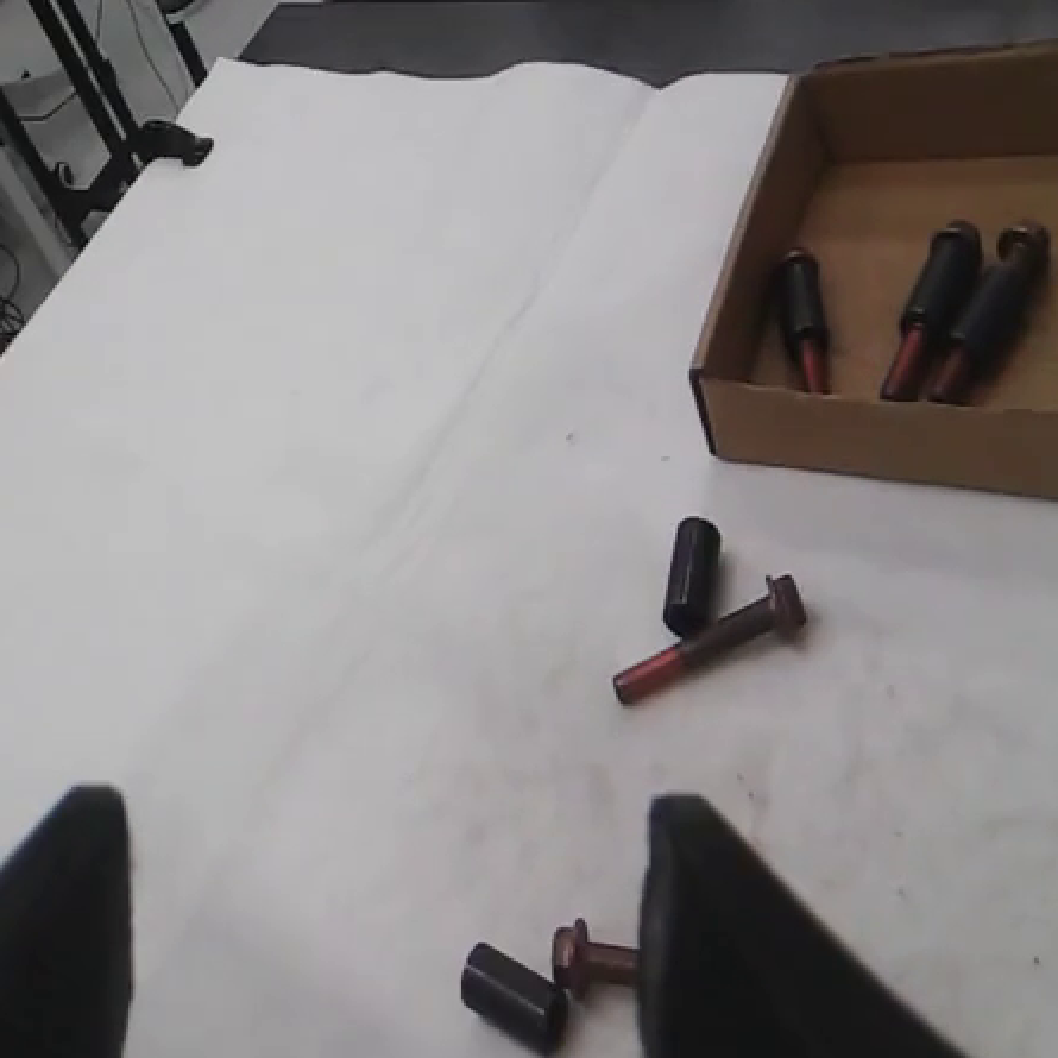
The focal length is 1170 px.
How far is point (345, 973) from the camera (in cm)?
37.2
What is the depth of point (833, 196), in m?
0.488
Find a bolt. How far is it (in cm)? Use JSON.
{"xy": [778, 612], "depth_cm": 36.9}
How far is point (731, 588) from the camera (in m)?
0.393
